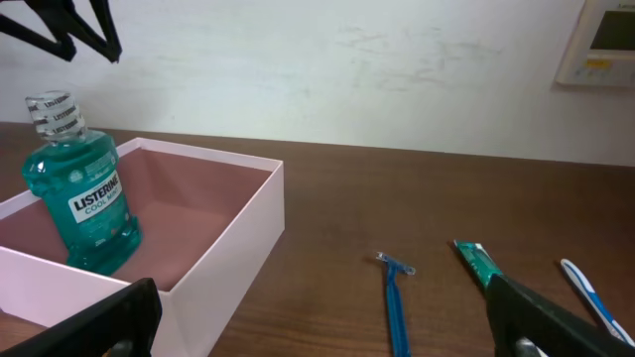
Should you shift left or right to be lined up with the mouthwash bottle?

Left

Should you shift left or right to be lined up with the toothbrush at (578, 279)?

Right

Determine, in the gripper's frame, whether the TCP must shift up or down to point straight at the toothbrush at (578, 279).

Down

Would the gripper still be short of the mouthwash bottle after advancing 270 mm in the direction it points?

Nope

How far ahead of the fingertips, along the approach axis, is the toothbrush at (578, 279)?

181 mm

